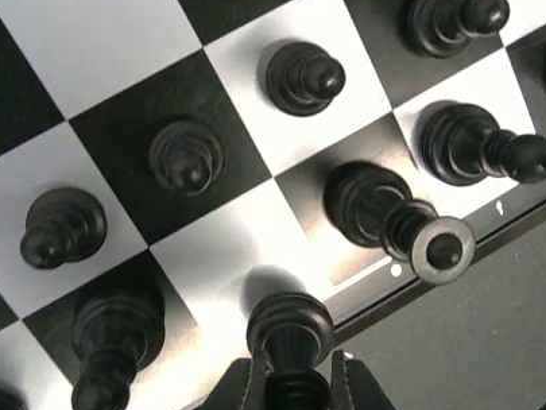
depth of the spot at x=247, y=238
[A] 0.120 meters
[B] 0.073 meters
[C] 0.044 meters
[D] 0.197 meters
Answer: A
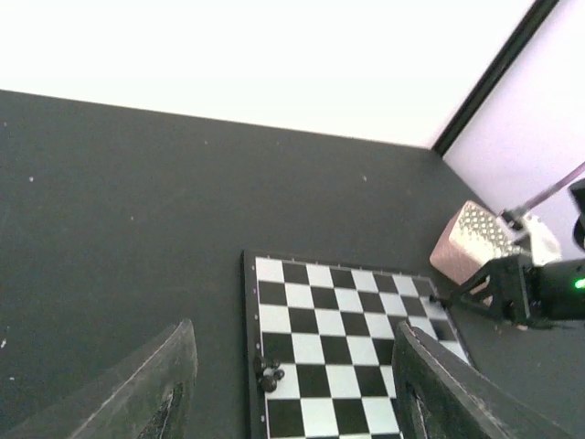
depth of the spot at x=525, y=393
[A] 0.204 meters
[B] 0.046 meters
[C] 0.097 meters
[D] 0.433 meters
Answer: D
